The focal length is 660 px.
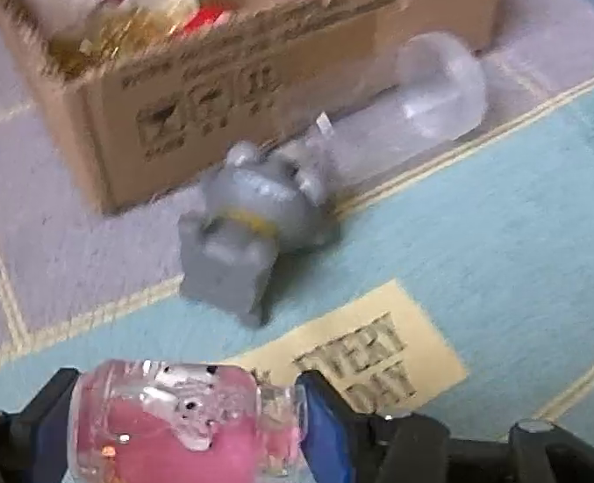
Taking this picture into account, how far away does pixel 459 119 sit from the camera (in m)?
0.307

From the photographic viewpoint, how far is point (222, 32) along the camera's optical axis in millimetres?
252

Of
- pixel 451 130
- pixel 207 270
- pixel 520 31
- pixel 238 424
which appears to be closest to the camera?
pixel 238 424

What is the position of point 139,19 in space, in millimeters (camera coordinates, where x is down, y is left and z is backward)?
(-114, 78, -314)

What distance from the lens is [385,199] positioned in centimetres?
30.0

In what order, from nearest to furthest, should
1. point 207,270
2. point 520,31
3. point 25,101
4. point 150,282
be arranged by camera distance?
point 207,270, point 150,282, point 25,101, point 520,31

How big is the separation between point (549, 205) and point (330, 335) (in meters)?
0.131

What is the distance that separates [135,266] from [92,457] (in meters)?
0.158

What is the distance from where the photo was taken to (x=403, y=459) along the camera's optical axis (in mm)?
89

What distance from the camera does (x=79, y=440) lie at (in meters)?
0.121

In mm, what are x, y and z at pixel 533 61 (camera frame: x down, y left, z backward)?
(-108, -148, -375)

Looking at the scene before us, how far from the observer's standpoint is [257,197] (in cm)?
24.9

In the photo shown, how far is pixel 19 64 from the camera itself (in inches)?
12.82

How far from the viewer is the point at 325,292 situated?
267 mm

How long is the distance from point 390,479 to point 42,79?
0.219 m

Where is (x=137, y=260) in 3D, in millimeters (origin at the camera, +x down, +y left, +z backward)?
(8, 68, -274)

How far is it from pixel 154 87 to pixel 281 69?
0.062m

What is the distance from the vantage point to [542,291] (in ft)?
0.888

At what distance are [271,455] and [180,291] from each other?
0.138m

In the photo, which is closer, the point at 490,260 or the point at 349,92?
the point at 490,260

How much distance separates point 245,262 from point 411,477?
0.151 m

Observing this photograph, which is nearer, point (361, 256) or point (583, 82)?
point (361, 256)

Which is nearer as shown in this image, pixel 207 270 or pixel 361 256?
pixel 207 270
